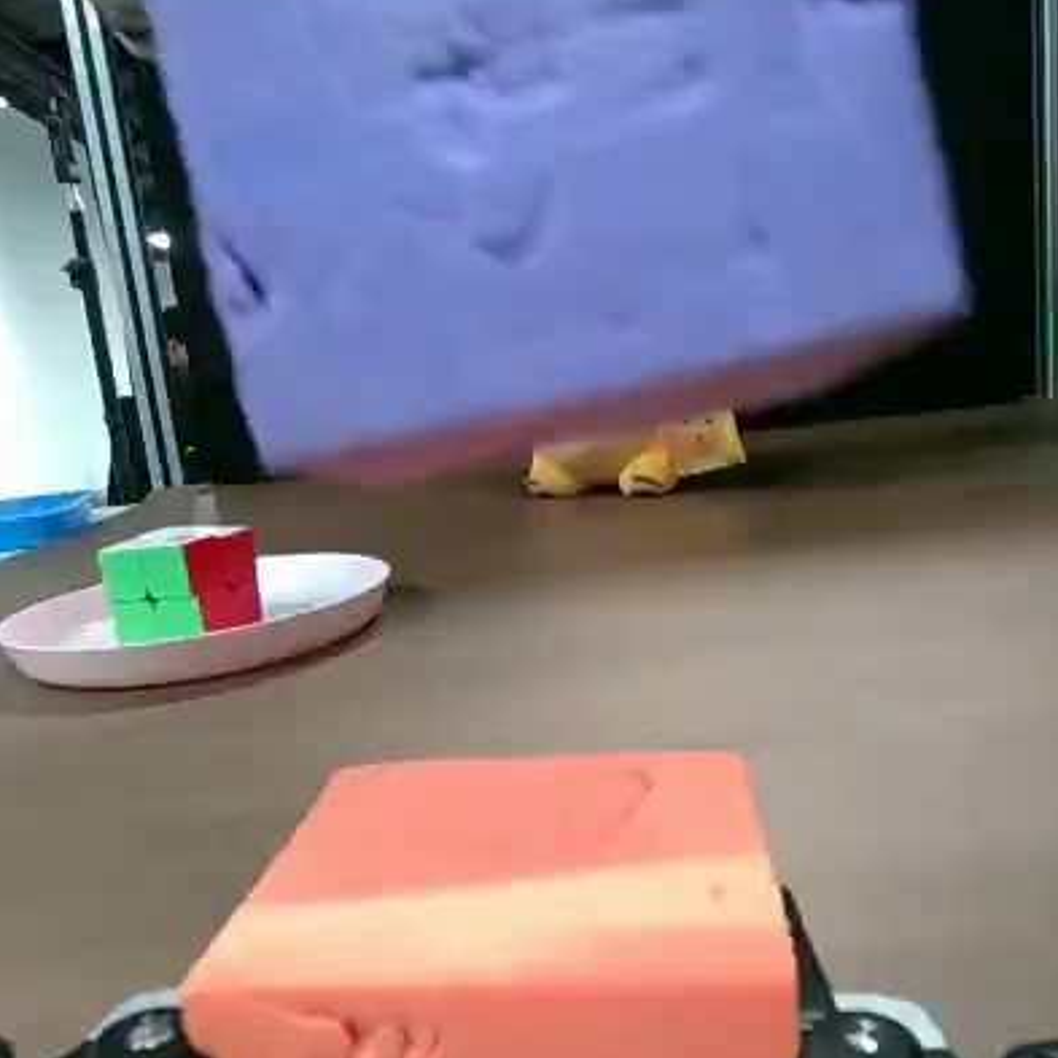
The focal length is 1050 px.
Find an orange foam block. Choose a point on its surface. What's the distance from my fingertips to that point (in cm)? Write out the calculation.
Where the fingertips would meet: pixel (547, 924), depth ~ 15.6 cm
Orange foam block: pixel (499, 994), depth ~ 9.9 cm
Ahead = object depth - fingertip depth = 9.9 - 15.6 = -5.7 cm
Right of the fingertips ~ -0.2 cm
Down from the fingertips ~ -1.2 cm
Straight-line distance = sqrt(ahead**2 + right**2 + down**2) = sqrt((-5.7)**2 + (-0.2)**2 + (-1.2)**2) = 5.8 cm
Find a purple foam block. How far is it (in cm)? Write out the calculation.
Location: (539, 181)
Edge pixels: (199, 215), (918, 77)
Span in pixels = sqrt((918 - 199)**2 + (215 - 77)**2) = 732 px
Physical span ~ 6.5 cm
Distance from the camera = focal length * physical span / span in pixels = 1050 * 6.5 / 732 = 9.3 cm
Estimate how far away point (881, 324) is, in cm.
9.3
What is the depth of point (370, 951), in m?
0.104
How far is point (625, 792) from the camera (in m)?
0.136
